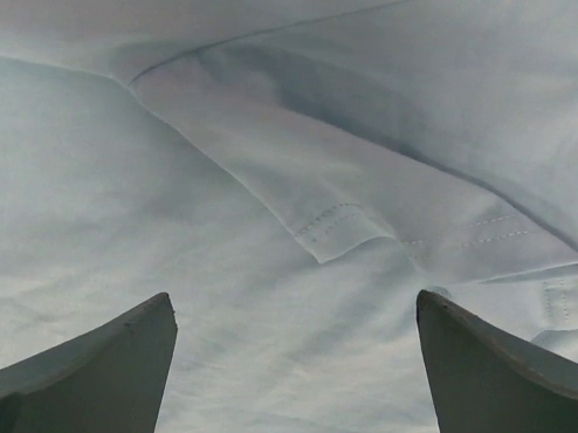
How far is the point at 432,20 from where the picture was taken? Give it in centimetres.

Roughly 15.4 cm.

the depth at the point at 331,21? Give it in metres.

Roughly 0.153 m.

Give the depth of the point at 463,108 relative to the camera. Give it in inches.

Roughly 6.5 in.

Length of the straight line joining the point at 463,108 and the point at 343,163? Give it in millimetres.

Roughly 48 mm.

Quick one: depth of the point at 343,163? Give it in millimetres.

Roughly 168 mm.

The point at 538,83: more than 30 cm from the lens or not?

No.

